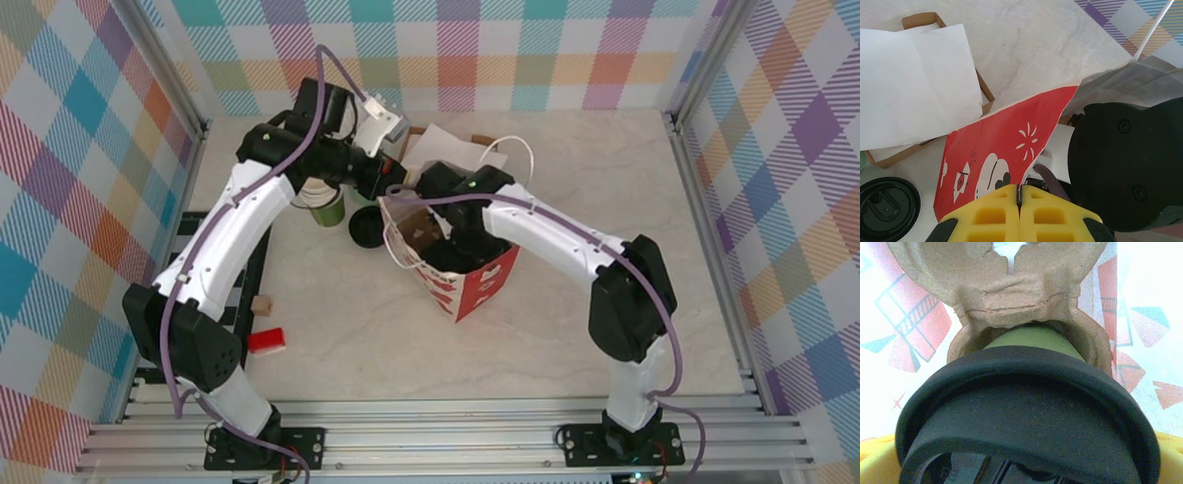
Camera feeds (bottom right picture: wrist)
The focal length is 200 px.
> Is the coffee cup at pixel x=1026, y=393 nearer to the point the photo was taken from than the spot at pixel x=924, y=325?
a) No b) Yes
b
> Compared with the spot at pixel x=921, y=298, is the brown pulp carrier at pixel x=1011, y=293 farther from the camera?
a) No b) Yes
a
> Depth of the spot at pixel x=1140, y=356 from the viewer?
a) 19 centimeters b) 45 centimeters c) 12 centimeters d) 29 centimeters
a
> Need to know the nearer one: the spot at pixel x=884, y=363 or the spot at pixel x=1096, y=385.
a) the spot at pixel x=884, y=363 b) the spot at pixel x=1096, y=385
b
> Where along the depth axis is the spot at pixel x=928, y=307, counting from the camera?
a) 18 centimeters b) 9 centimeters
a
